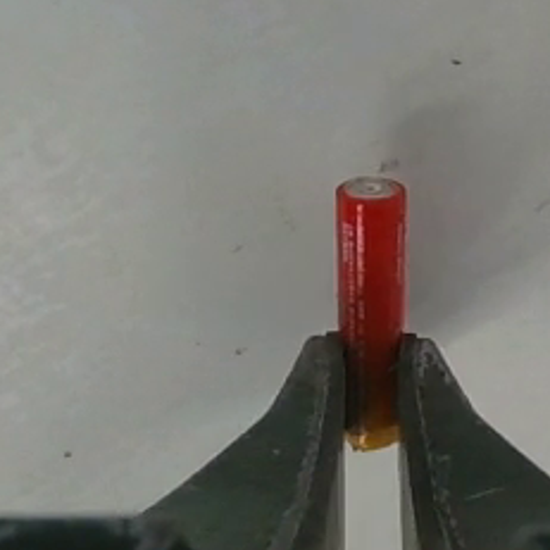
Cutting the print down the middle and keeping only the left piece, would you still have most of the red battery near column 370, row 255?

no

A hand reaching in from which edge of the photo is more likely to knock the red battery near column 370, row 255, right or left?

right

